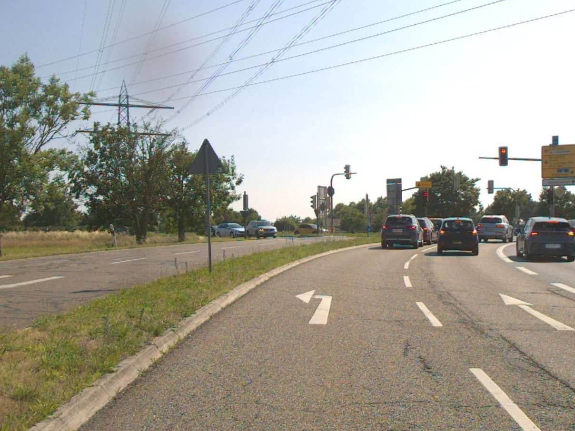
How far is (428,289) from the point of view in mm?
15694

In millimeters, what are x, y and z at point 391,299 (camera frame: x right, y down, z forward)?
(1876, 1451, 13884)

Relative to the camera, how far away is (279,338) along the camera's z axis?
9.43 m

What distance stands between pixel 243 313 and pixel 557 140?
47819 millimetres

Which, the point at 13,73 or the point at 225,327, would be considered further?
the point at 13,73

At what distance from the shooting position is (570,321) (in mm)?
11072

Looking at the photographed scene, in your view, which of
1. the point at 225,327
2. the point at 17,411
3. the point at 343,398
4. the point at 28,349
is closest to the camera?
the point at 17,411

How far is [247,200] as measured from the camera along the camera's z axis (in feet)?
194

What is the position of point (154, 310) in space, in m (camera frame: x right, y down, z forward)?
(-1.84, 1.25, 10.64)

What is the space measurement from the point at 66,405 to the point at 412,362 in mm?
3828

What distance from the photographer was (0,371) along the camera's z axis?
651 cm

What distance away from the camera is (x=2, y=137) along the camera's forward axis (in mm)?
26612

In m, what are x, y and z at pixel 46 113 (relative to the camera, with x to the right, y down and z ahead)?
(-9.27, -3.74, 29.73)

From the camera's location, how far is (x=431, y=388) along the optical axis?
6.77 metres

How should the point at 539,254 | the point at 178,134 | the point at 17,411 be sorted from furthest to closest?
the point at 178,134
the point at 539,254
the point at 17,411

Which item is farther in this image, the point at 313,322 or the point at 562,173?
the point at 562,173

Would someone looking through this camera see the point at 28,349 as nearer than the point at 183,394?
No

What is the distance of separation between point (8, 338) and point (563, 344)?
632cm

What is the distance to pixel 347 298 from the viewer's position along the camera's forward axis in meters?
13.9

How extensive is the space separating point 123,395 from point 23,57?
83.8ft

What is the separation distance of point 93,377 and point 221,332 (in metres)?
3.44

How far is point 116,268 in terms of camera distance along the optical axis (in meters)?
21.0

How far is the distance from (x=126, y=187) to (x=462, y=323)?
32889mm
